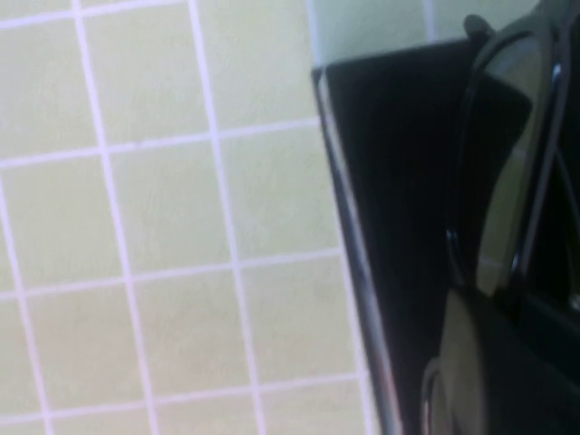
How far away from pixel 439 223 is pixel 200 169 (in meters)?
0.084

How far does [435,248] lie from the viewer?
6.57 inches

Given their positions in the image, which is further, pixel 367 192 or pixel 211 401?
pixel 211 401

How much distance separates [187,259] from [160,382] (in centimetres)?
4.7

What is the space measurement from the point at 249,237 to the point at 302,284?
25mm

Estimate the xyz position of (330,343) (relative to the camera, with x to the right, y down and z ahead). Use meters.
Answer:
(0.015, 0.042, 0.202)

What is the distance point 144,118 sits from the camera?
0.629 feet

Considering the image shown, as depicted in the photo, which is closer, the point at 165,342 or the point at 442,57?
the point at 442,57

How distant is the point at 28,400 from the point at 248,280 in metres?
0.094

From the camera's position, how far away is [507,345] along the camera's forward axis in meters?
0.088

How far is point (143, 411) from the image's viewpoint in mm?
206

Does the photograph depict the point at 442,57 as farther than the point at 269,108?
No

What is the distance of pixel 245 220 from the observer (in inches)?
7.72

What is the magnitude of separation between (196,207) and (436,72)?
9.2 cm

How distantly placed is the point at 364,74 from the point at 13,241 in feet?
0.444

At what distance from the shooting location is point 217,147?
0.193 metres

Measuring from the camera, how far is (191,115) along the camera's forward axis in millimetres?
191

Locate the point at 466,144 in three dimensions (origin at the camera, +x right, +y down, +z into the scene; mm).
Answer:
(53, -25, 164)

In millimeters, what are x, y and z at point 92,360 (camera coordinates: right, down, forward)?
(-72, 48, 204)

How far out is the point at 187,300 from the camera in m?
0.200

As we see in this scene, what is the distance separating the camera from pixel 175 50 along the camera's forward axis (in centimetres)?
18.8
